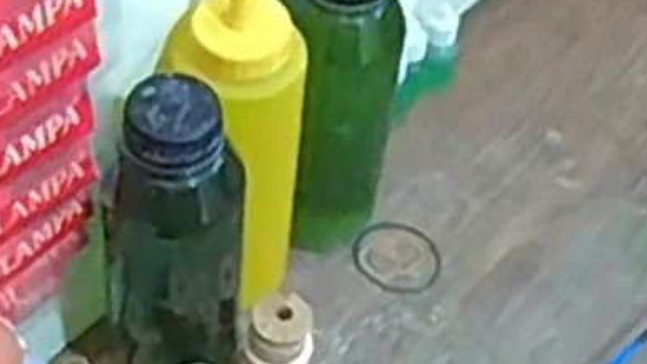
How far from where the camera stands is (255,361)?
0.64 meters

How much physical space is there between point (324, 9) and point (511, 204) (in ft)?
0.70

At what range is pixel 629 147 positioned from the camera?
806 mm

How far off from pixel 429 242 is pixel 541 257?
6.4 centimetres

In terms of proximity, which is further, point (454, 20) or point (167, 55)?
point (454, 20)

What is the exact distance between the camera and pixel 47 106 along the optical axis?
492 millimetres

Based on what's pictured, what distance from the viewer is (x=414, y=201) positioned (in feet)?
2.49

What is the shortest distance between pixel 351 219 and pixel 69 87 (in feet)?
0.87

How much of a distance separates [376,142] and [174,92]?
18.8cm

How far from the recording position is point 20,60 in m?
0.46

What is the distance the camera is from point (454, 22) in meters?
0.79

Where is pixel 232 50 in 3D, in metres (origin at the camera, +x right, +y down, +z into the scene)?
(-0.039, -0.056, 0.569)

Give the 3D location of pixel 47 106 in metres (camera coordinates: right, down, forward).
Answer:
(-0.103, -0.028, 0.492)

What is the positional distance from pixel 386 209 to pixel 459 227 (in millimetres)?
44

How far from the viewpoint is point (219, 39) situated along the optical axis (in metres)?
0.57

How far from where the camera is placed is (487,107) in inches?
31.54

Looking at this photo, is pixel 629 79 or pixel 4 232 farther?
pixel 629 79

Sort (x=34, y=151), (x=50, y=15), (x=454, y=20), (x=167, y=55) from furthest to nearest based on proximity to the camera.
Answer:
(x=454, y=20)
(x=167, y=55)
(x=34, y=151)
(x=50, y=15)

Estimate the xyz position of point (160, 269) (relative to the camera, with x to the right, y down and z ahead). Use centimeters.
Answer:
(-7.3, 3.9, 58.7)

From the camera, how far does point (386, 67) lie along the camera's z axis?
667 millimetres

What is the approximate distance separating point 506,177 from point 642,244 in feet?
0.28

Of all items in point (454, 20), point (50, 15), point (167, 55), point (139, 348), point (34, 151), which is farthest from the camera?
point (454, 20)

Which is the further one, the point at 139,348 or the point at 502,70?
the point at 502,70
